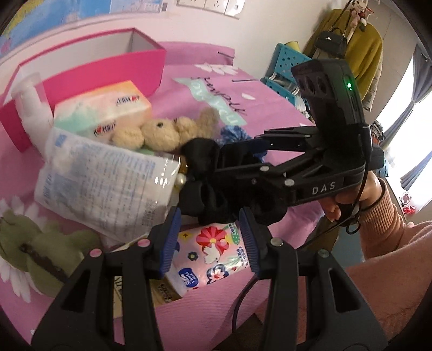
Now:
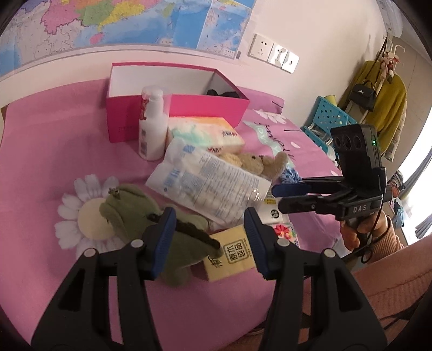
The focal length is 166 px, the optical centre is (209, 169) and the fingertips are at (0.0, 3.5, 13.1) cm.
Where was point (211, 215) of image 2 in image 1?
[99, 228]
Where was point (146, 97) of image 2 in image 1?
[16, 95]
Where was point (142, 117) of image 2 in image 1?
[20, 118]
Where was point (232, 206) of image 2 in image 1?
[117, 213]
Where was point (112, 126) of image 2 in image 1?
[13, 135]
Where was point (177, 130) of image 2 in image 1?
[59, 117]
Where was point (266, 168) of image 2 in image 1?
[183, 136]
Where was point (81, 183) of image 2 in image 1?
out of view
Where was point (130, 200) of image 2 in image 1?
[5, 231]
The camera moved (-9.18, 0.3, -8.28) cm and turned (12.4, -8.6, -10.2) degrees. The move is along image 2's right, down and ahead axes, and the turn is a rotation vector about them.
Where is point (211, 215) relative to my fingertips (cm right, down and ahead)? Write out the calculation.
In image 1: (99, 228)
Lens distortion: too large to triangulate
Depth ≈ 19.8 cm
Right of the camera = (x - centre x) * depth / focal length = (211 - 209) * 19.8 / 166 = 0.2 cm
Down from the camera = (y - centre y) * depth / focal length = (215 - 169) * 19.8 / 166 = 5.5 cm
Offset = (right, down, depth) - fingertips = (0.2, 5.5, 19.8) - (0.0, 3.5, 13.1) = (0.2, 2.0, 6.7) cm
Between the fingers? no
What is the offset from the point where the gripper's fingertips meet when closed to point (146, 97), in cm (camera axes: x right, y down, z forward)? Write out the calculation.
In image 1: (16, 95)
Lens distortion: too large to triangulate
Depth ≈ 18.6 cm
Right of the camera ≈ -8.0 cm
Down from the camera ≈ -9.2 cm
Offset = (right, down, depth) - fingertips = (-8.0, -9.2, 18.6) - (0.0, 3.5, 13.1) = (-8.0, -12.7, 5.5) cm
Between the fingers? no
